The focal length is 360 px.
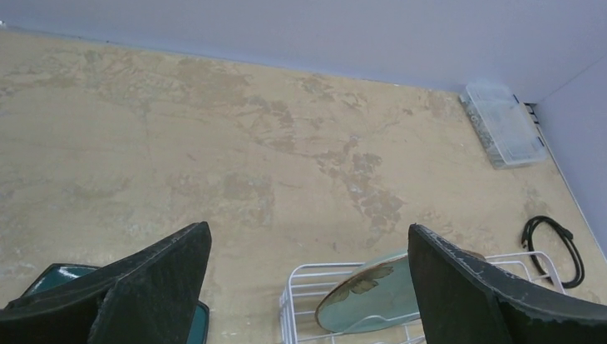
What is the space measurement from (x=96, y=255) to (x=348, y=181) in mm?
360

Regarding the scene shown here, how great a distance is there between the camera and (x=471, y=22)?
0.637 meters

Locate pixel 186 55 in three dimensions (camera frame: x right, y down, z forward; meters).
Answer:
(-0.189, -0.189, 0.593)

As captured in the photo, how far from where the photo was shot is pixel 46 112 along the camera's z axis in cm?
47.4

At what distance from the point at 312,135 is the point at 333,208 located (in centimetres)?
13.2

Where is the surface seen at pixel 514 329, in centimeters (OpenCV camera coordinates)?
(3.9, 2.9, 6.3)

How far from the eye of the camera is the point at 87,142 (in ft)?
1.557

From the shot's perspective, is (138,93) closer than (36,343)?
No

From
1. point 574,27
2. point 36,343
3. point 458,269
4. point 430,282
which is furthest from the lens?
point 574,27

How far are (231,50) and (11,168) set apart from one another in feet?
1.139

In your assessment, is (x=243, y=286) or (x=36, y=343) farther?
(x=243, y=286)

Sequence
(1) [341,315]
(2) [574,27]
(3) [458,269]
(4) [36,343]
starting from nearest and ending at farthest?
(4) [36,343], (3) [458,269], (1) [341,315], (2) [574,27]

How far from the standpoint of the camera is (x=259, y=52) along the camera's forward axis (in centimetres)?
62.9

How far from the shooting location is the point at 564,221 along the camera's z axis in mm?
731

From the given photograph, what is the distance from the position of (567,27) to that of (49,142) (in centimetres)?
91.3

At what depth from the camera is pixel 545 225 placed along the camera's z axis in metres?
0.703

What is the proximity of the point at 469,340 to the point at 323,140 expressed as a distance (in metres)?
0.534

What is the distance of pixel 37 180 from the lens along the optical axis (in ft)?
1.423

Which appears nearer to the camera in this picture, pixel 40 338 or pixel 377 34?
pixel 40 338

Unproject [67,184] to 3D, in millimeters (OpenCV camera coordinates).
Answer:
(-281, 15, 442)

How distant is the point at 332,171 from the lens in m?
0.585

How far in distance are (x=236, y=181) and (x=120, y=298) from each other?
436mm

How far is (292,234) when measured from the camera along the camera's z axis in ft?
1.674
